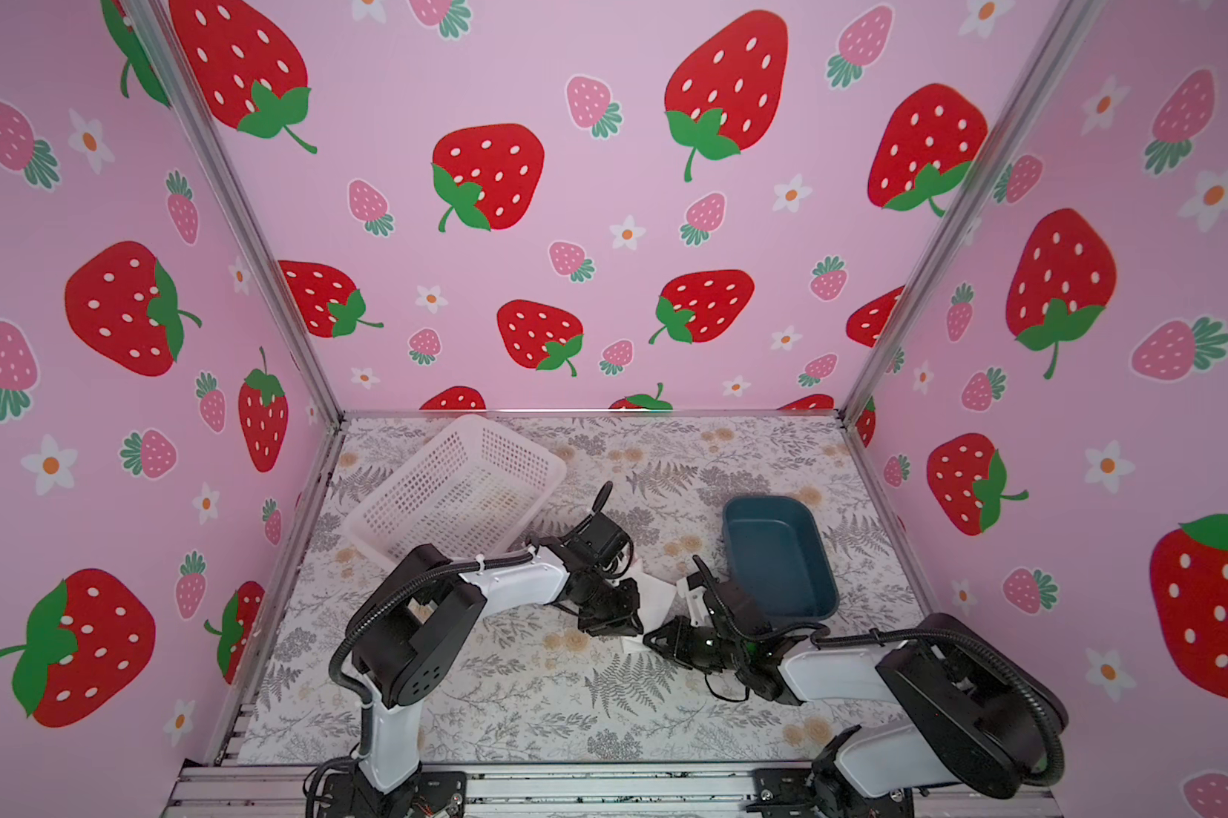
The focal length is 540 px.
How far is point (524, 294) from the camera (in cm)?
105.6
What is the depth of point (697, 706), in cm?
83.9
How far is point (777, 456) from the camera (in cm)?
116.4
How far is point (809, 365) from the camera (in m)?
1.191
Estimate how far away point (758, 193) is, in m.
0.911
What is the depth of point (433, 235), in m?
0.958
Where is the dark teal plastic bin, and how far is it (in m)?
(775, 547), 1.010 m
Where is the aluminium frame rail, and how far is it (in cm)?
(433, 808), 73.5 cm
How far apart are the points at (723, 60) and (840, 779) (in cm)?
96.7
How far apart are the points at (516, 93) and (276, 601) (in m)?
0.942
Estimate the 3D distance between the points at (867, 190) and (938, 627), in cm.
75.4
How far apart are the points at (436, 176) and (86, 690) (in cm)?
85.5
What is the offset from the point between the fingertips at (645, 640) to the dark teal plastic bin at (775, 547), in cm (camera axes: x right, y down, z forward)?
26.0, -13.7, 11.3
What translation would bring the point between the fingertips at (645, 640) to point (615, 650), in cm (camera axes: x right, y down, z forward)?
-5.0, 1.6, -0.4
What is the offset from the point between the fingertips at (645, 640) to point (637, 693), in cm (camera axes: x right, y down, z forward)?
-2.0, 6.8, -4.9
